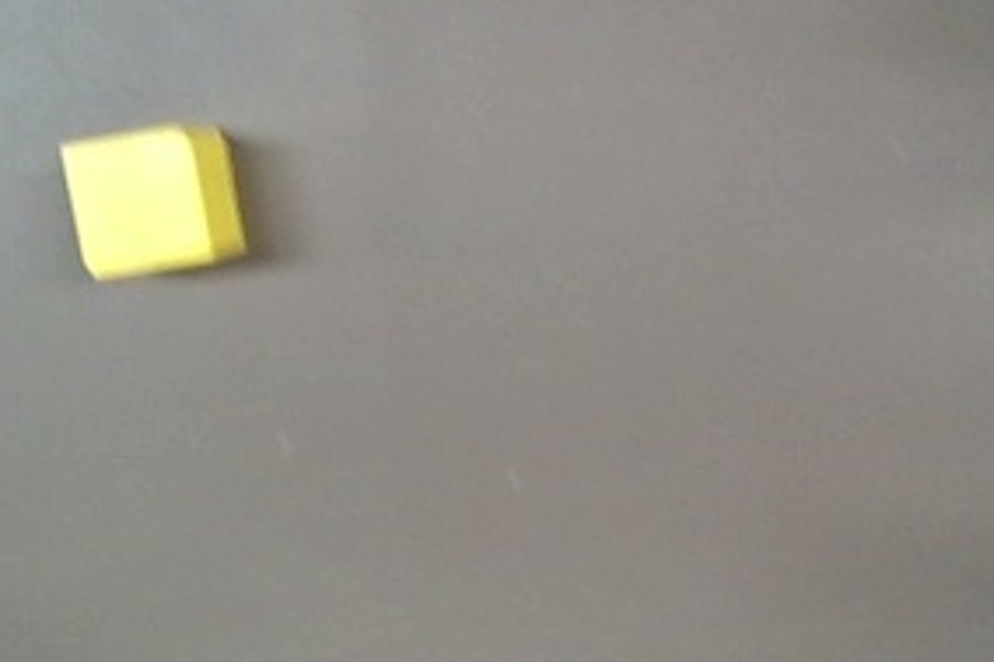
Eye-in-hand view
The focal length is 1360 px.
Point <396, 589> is 0 millimetres above the tabletop.
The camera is 557 millimetres above the tabletop.
